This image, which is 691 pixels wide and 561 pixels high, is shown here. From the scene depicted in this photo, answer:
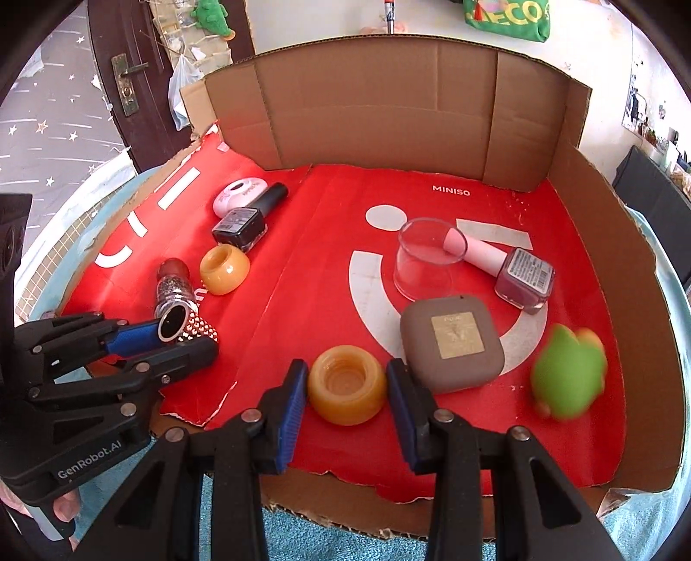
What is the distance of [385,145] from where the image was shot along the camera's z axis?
218mm

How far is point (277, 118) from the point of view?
21.4 cm

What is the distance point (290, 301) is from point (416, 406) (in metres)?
0.100

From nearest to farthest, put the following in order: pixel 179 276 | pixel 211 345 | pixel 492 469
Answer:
pixel 492 469, pixel 211 345, pixel 179 276

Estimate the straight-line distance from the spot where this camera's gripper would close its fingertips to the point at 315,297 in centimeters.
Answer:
5.1

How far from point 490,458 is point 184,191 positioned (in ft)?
0.967

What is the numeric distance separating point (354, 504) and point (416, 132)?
0.263 metres

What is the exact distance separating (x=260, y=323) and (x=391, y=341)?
0.077 meters

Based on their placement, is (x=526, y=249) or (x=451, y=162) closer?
(x=526, y=249)

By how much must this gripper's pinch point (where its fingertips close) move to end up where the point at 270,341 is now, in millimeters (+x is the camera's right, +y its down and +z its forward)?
(-44, -13, 14)

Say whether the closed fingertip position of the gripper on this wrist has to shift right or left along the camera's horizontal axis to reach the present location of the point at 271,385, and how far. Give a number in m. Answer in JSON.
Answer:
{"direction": "left", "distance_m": 0.040}

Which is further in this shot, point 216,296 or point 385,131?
point 385,131

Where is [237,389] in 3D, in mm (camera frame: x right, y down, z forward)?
(-58, 48, 126)

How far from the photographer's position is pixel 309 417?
0.118 m

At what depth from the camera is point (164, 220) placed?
192mm

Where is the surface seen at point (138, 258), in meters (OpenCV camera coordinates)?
(-0.175, -0.035, 0.171)

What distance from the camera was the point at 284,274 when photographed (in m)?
0.170

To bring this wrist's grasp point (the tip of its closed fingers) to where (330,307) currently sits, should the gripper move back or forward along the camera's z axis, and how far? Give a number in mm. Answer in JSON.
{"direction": "forward", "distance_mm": 24}

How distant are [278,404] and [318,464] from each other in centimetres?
4.0

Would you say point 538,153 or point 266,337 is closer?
point 266,337

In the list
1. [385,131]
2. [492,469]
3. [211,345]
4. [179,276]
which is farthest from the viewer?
[385,131]

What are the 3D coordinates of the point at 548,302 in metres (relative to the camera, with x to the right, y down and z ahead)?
(0.135, 0.002, 0.140)

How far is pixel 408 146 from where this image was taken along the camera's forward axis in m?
0.212

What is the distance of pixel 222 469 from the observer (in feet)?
0.177

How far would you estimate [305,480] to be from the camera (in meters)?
0.085

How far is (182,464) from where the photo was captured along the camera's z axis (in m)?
0.053

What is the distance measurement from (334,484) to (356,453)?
0.022 metres
